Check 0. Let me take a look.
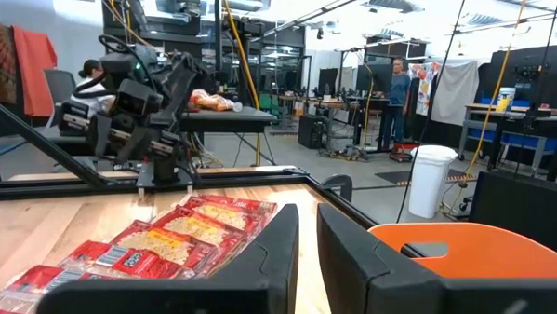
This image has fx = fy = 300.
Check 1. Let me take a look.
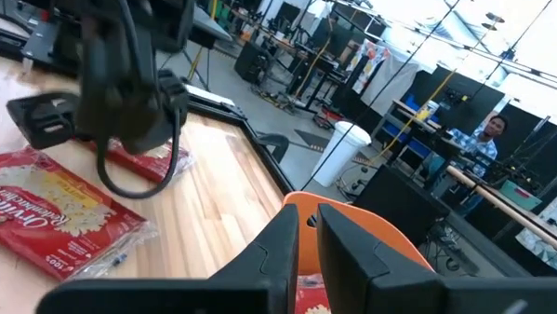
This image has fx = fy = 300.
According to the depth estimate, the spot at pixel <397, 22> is 4.58 meters from the camera.
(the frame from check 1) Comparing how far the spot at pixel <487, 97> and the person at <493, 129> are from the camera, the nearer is the spot at pixel <487, 97>.
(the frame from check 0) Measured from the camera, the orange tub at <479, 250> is 0.35 meters away.
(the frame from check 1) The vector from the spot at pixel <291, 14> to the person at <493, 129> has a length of 3.25 meters.
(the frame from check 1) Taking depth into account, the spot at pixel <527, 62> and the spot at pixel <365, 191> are 3.01 meters apart.
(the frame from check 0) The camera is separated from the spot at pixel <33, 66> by 3.50 meters.
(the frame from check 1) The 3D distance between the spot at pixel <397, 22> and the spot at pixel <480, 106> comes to 2.81 meters.
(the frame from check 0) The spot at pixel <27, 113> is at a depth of 3.44 meters.
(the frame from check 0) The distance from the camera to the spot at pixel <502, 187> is 2.05 meters.
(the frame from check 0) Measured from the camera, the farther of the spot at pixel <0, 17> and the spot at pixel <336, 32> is the spot at pixel <336, 32>.
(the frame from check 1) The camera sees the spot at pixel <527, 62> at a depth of 3.68 meters.
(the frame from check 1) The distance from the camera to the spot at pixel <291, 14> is 4.68 meters.
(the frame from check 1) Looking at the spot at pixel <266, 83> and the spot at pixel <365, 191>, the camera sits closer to the spot at pixel <365, 191>.
